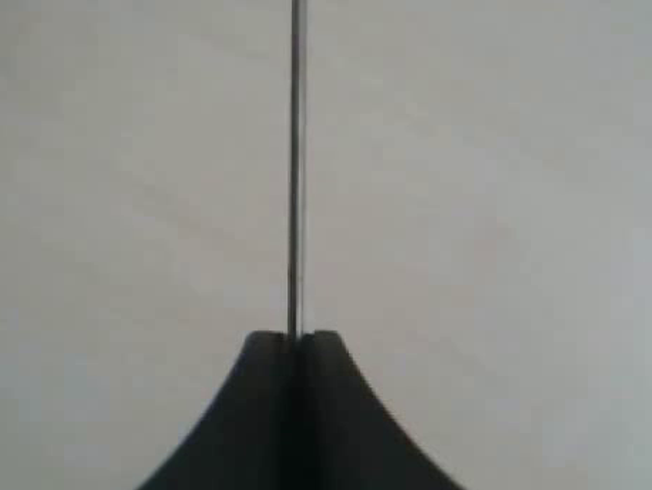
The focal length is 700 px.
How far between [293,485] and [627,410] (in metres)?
0.173

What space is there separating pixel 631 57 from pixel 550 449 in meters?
0.132

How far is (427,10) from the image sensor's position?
21.1 cm

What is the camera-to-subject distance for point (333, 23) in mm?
211

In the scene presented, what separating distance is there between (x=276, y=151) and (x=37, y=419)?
0.409 ft

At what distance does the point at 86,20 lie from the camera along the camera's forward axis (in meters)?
0.208

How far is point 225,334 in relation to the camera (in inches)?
9.37

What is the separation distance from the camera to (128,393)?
243mm

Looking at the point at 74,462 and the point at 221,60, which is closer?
the point at 221,60

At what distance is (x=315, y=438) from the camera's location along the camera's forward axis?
0.297 feet

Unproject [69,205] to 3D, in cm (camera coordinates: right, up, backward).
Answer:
(-8.3, 1.3, -22.4)

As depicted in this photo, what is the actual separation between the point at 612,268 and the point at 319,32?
0.399ft

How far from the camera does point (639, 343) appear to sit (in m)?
0.243

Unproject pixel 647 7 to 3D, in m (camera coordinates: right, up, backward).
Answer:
(0.096, 0.071, -0.213)

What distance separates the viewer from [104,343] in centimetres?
23.8
